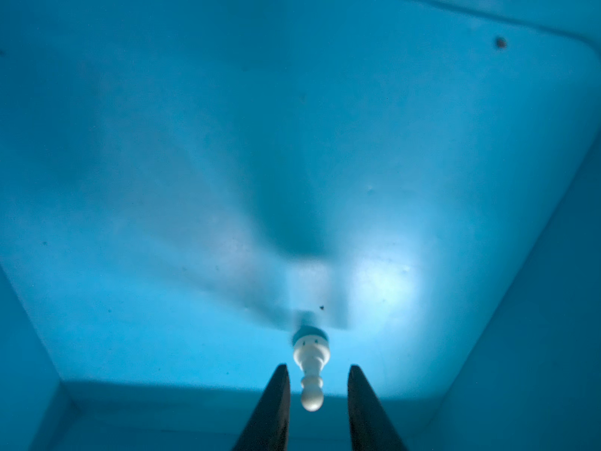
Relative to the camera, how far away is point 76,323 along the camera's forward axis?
10.5 centimetres

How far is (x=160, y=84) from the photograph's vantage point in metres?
0.068

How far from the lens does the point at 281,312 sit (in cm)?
10.1

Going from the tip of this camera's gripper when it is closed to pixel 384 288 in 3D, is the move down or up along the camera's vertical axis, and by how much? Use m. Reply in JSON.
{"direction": "up", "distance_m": 0.031}

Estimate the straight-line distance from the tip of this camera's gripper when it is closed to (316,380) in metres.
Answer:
0.003

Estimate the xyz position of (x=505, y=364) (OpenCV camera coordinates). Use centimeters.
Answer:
(7.9, 5.0, 9.0)

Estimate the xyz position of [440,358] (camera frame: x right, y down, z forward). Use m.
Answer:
(0.065, 0.057, 0.111)

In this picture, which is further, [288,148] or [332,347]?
[332,347]

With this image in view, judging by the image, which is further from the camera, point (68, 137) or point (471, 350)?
point (471, 350)

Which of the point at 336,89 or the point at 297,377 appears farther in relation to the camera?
the point at 297,377

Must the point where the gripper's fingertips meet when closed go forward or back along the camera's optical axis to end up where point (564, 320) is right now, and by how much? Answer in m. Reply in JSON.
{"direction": "back", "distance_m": 0.021}

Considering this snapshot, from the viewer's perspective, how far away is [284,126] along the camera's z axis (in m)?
0.071

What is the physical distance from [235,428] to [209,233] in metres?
0.113

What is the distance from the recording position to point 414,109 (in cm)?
6.8

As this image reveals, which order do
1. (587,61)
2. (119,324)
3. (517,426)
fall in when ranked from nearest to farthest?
(587,61), (517,426), (119,324)

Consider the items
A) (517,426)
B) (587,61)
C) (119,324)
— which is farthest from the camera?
(119,324)

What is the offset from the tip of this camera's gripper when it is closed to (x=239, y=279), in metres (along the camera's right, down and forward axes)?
(-0.028, -0.035, 0.002)

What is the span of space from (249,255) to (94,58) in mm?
62

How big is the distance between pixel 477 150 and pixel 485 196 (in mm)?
15

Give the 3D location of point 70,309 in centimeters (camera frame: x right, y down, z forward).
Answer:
(-8.7, 3.0, 10.2)

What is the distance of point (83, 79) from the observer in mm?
68

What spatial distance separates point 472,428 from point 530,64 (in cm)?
12.8

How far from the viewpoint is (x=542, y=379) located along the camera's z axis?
0.250 ft

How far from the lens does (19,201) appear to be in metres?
0.083

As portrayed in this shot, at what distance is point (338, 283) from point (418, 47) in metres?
0.071

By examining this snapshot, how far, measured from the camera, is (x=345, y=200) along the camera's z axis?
0.080m

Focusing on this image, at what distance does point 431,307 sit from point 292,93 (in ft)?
0.294
